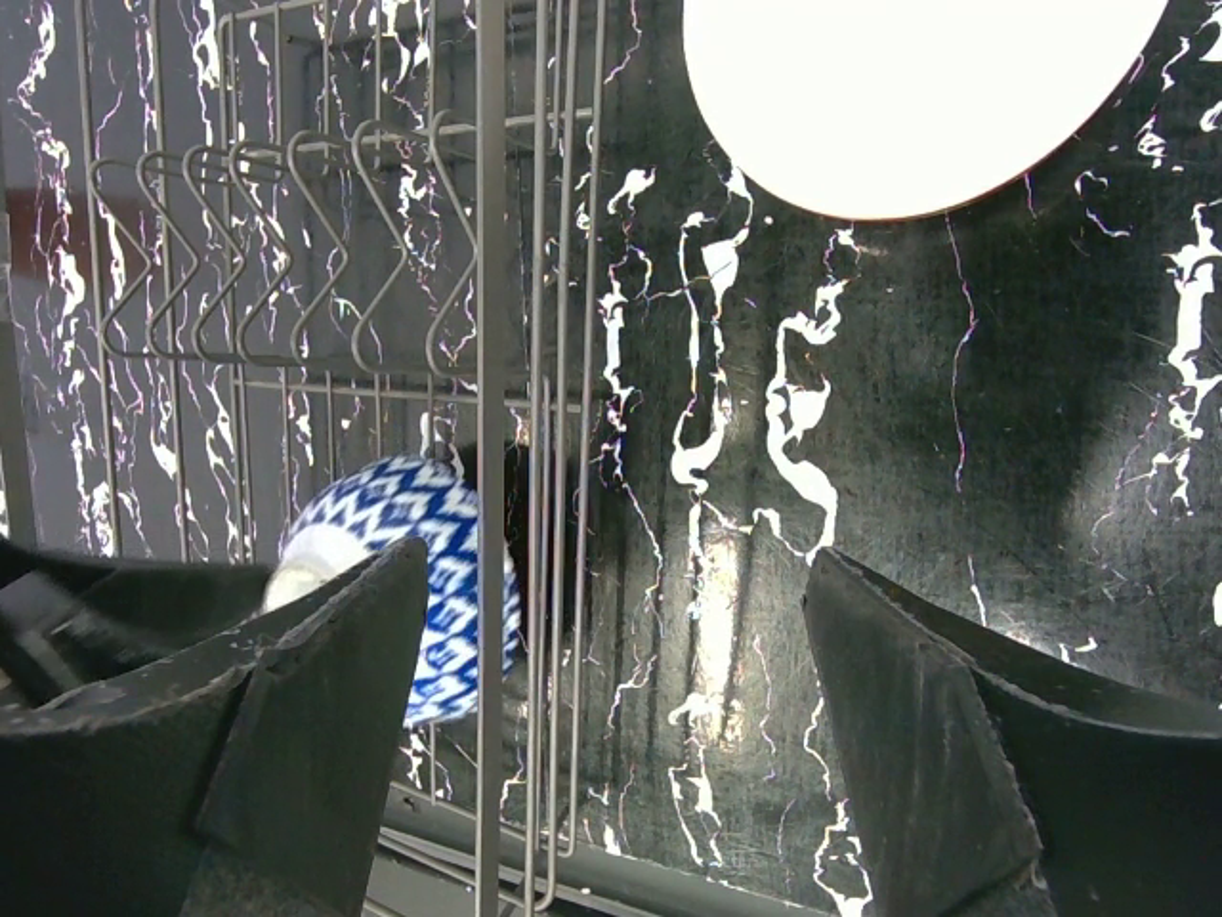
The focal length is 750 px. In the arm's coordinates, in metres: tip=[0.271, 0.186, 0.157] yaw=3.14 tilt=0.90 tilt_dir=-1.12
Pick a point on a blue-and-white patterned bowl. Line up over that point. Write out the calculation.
Blue-and-white patterned bowl: pixel (401, 497)
Where the gripper would land: (804, 486)
Error right in the image ≈ -0.137 m
Error up in the image ≈ -0.004 m
Image right, in the arm's axes = (cos(yaw), sin(yaw)) = (cos(3.14), sin(3.14)) = (-1.000, 0.002)
Image up, in the arm's axes = (-sin(yaw), cos(yaw)) = (-0.002, -1.000)
Move = error right × image right + error up × image up = -0.137 × (-1.000, 0.002) + (-0.004) × (-0.002, -1.000) = (0.137, 0.004) m
New position = tip + move = (0.271, 0.186) + (0.137, 0.004) = (0.408, 0.190) m
Distance to move = √(0.137² + 0.004²) = 0.137 m
Lined up already (within 0.02 m)? 0.137 ≥ 0.02, so no
